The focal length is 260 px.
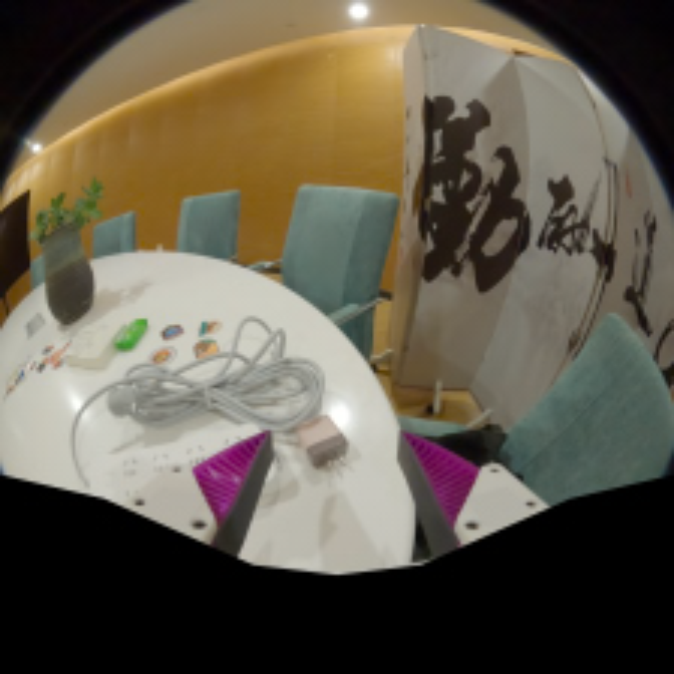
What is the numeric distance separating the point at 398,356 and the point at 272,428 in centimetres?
112.3

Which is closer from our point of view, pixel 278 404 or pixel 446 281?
pixel 278 404

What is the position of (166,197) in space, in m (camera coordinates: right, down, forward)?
(-2.054, -1.676, 2.323)

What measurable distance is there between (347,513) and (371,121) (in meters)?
2.381

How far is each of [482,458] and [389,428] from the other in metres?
0.174

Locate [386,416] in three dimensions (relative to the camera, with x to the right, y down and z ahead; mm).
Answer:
(60, 97, 304)

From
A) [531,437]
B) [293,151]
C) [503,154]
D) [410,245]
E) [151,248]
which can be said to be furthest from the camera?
[151,248]

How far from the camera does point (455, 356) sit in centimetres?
119.7

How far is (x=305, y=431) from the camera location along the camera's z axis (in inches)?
9.93

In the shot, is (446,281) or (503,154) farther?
(446,281)

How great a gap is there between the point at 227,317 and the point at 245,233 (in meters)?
2.470

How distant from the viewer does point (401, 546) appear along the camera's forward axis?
0.563ft

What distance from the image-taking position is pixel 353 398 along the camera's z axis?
33.0 cm

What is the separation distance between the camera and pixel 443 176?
28.71 inches

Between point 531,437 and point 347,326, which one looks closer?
point 531,437

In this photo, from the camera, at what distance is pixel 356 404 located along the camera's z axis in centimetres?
32.1

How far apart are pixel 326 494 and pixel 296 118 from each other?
2.643 meters

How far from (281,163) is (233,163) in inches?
22.69

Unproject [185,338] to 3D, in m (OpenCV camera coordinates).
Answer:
(-0.275, 0.004, 0.420)

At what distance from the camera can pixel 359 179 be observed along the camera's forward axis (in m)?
1.950

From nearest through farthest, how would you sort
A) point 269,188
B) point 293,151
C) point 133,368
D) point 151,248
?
point 133,368, point 293,151, point 269,188, point 151,248

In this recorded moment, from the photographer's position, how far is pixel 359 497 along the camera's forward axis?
8.56 inches

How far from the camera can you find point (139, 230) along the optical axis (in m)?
2.558
